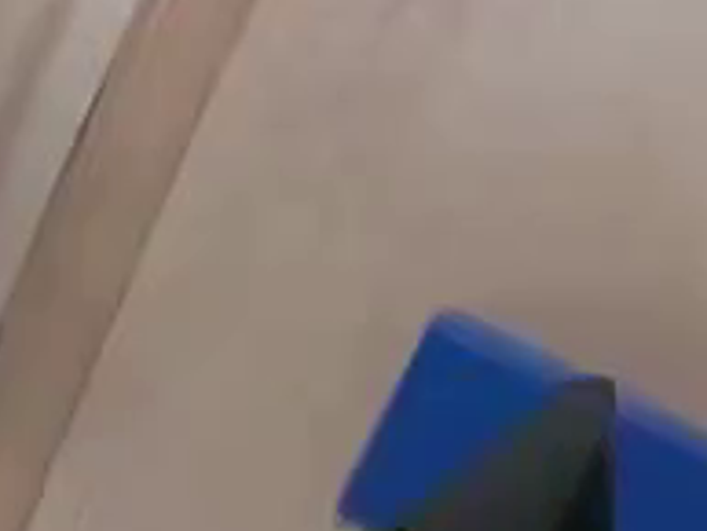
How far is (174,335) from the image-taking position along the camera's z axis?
148mm

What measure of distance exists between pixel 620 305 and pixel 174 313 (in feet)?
0.171

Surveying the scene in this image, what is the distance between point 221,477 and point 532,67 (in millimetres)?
60

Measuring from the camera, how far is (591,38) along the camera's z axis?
138 millimetres

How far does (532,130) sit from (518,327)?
0.024m

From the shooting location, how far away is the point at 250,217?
14.6 centimetres

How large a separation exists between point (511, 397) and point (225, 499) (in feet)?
0.128

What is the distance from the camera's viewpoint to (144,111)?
147mm

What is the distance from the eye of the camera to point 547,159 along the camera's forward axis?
5.49 inches

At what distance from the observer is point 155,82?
14.7 cm

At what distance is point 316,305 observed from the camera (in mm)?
145

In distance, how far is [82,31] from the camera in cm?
14.8

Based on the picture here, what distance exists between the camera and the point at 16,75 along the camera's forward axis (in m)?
0.149

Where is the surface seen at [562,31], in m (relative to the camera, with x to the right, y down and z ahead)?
(0.024, -0.028, 0.138)

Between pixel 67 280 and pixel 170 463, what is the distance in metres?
0.024

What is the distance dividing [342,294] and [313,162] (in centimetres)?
1.6

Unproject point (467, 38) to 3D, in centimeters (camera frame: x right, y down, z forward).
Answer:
(1.3, -2.7, 14.0)

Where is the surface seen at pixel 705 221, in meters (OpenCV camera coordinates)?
(0.041, -0.005, 0.137)
